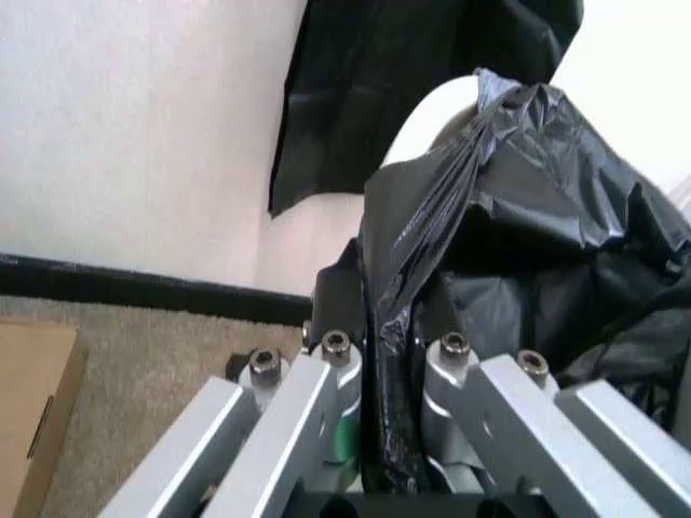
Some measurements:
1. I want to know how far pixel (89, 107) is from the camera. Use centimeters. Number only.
36.1
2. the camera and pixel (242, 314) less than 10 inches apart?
No.
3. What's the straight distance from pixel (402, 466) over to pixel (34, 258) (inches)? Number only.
21.2
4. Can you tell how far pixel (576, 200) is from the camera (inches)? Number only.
6.0
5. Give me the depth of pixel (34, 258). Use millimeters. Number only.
439
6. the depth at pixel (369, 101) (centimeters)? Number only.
40.9
